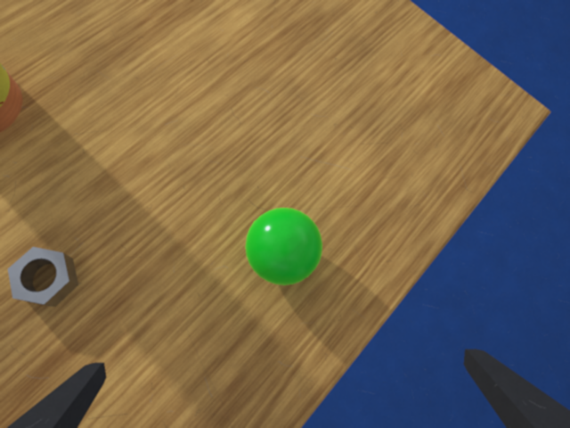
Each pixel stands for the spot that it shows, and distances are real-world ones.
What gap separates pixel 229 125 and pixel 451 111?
0.15 metres

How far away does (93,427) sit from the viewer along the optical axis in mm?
194

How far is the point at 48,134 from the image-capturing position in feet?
0.78

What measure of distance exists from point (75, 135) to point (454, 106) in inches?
9.53

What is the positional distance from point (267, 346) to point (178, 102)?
0.15 metres

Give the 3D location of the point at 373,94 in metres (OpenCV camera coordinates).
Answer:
(0.059, -0.079, 0.273)

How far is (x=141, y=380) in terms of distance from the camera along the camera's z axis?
20.3 centimetres

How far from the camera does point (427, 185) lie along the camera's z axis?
257 mm

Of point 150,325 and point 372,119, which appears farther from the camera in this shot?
point 372,119

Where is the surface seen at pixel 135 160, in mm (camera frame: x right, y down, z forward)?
(-87, -31, 239)

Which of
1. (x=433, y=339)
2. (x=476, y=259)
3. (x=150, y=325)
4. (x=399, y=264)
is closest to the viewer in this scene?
(x=150, y=325)

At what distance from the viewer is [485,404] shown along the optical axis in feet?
2.73

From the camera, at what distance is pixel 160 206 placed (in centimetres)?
23.2

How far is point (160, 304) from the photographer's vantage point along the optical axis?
215 millimetres

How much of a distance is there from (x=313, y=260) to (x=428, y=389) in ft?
2.49

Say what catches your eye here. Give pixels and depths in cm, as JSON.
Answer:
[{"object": "nut", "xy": [30, 267], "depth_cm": 20.6}, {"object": "ball", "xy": [283, 246], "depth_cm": 19.3}]

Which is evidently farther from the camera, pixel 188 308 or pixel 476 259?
pixel 476 259

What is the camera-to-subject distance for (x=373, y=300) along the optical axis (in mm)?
230
